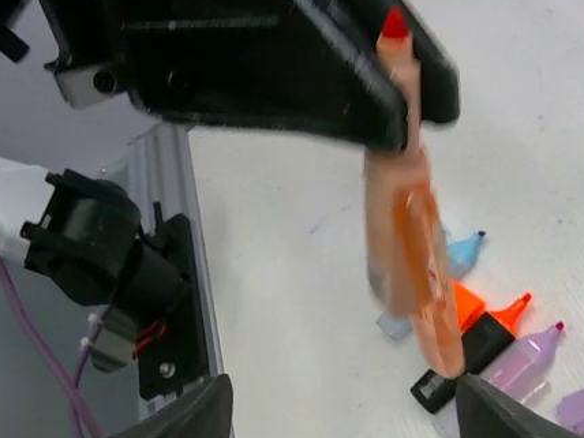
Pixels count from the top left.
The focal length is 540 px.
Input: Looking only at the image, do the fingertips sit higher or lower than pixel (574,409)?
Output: The fingertips are higher in the image.
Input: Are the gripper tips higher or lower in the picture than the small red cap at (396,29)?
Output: In the picture, the gripper tips appear lower than the small red cap at (396,29).
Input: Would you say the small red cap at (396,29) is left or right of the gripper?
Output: Looks like right.
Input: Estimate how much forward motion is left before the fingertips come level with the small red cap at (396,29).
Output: That'd be 2.9 cm.
